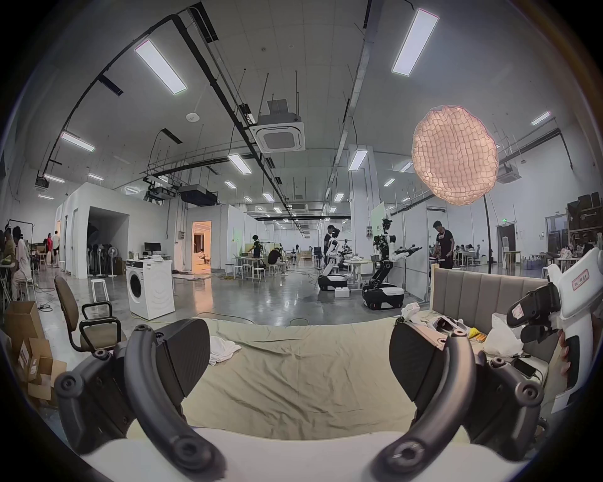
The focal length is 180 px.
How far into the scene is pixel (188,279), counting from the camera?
5.26 meters

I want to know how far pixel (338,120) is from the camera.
4.86 meters

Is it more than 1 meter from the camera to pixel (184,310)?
Yes

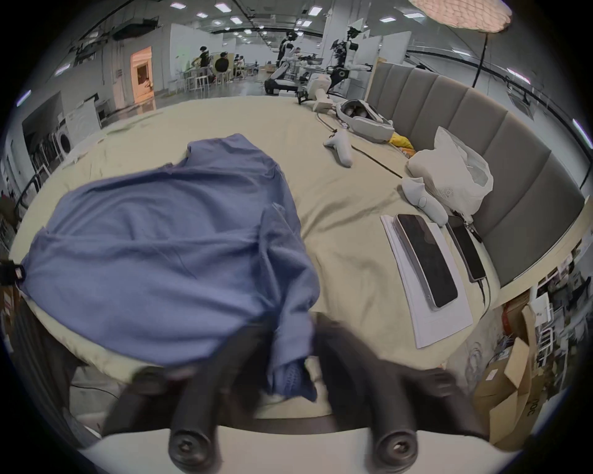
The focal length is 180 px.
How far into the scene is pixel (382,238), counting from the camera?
0.24 meters

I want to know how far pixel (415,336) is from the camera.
0.16 meters

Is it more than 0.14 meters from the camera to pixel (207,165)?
Yes

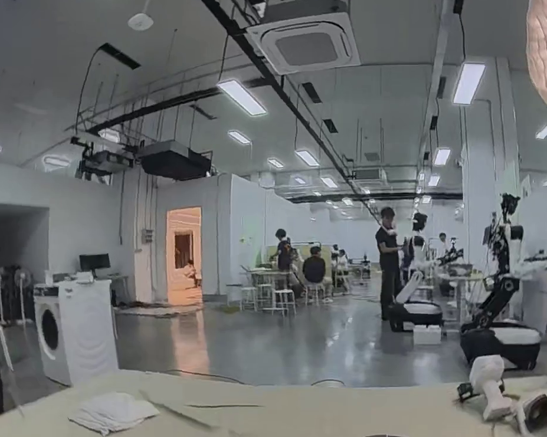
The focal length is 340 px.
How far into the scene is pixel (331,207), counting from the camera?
7.99 meters

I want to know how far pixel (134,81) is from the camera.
7.43 meters

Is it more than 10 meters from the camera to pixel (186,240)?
No

